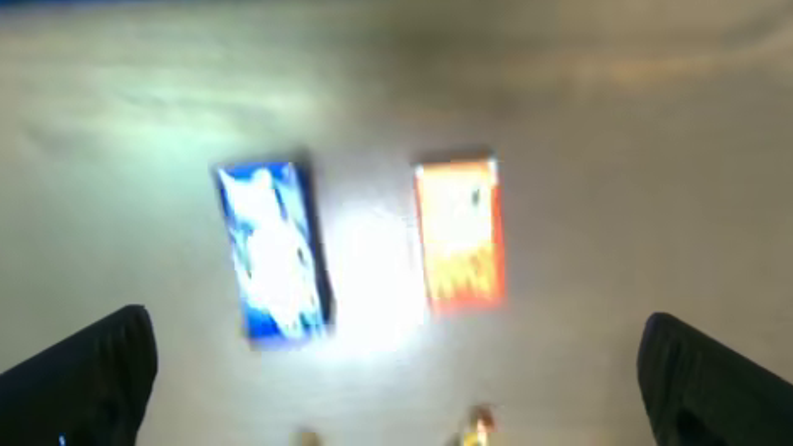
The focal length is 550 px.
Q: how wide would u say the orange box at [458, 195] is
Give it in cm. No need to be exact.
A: 4
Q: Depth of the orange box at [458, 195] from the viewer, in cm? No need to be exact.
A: 24
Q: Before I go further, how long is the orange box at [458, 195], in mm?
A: 71
